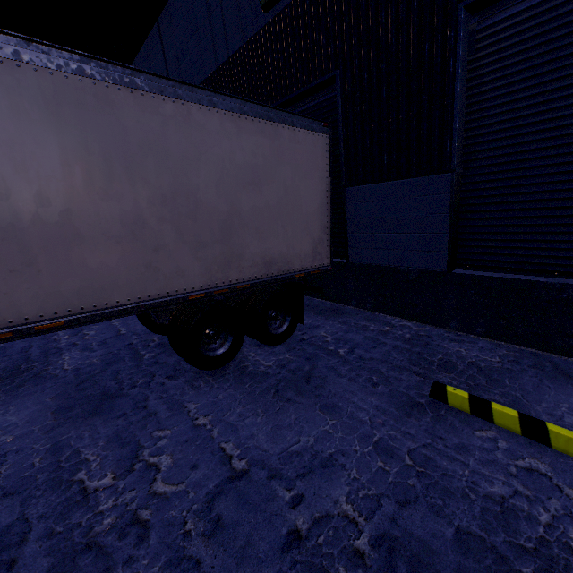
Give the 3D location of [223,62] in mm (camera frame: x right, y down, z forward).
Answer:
(-1634, -5807, 7418)

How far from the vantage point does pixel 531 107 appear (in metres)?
3.56

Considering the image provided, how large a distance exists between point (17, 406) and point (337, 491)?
4.43m

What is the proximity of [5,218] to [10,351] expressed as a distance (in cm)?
470

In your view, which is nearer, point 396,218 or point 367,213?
point 396,218

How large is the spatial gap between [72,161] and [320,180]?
384 cm

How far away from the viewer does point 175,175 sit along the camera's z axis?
373cm

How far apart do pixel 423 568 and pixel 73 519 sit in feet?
8.91

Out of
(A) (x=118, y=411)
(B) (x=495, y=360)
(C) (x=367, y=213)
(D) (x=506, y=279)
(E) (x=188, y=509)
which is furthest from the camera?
(C) (x=367, y=213)

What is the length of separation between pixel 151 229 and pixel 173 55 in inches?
350

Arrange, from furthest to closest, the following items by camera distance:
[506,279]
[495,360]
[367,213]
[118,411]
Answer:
[367,213], [495,360], [506,279], [118,411]

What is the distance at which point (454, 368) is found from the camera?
14.0 feet

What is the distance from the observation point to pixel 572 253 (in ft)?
11.9

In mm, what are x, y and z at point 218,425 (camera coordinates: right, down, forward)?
(-805, 1635, 3365)

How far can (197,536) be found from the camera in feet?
7.19

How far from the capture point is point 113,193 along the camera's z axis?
3.32m

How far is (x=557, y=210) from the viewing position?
3625 millimetres

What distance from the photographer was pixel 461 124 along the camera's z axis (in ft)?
13.3

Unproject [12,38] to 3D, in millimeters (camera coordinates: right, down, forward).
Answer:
(-2550, -2300, 2662)

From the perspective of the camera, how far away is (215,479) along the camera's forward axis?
2.67 meters

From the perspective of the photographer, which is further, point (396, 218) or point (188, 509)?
point (396, 218)

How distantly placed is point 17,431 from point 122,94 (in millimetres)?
4184

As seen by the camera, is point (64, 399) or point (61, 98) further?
point (64, 399)
